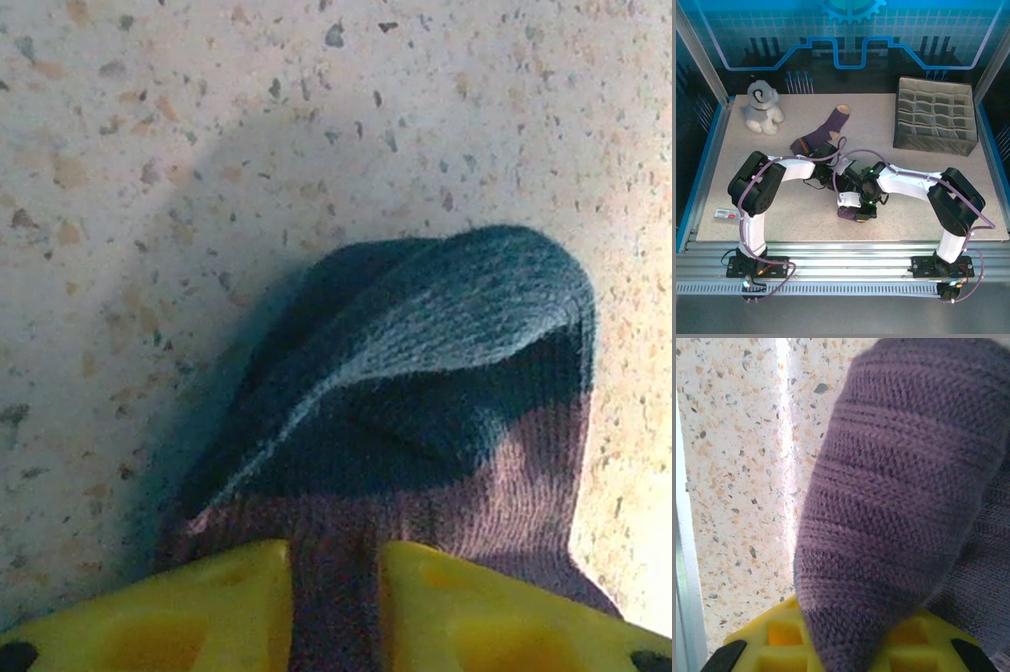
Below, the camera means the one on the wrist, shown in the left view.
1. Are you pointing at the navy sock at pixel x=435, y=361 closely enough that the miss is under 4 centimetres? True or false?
True.
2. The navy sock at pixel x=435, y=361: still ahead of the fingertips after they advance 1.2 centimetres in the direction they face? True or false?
True.
